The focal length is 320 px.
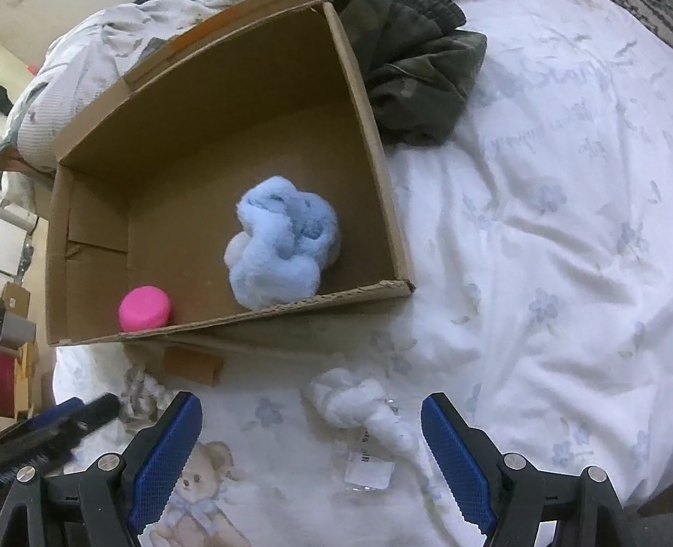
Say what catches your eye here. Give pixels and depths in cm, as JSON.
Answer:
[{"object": "cardboard box", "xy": [368, 125], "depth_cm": 13.2}, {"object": "dark camouflage garment", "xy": [415, 71], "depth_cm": 21.1}]

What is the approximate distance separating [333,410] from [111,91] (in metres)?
0.444

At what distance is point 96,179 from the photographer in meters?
0.262

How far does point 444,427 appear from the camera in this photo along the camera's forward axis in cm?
8.8

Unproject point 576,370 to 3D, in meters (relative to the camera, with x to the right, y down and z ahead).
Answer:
(0.151, 0.054, 0.151)

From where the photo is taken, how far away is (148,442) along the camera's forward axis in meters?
0.070

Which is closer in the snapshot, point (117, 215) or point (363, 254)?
point (363, 254)

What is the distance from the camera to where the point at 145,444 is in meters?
0.068

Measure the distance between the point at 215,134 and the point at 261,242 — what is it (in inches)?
7.04

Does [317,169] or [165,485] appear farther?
[317,169]

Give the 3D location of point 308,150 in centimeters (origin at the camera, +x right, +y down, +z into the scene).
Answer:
(-2.2, -10.1, 24.9)

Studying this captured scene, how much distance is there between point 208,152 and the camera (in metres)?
0.281

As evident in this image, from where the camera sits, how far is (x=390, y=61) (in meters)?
0.230

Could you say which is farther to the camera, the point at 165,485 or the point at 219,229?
the point at 219,229

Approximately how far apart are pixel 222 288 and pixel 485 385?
0.677 feet

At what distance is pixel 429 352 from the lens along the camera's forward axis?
174 millimetres

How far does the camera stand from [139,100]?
0.190 m

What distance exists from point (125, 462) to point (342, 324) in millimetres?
156
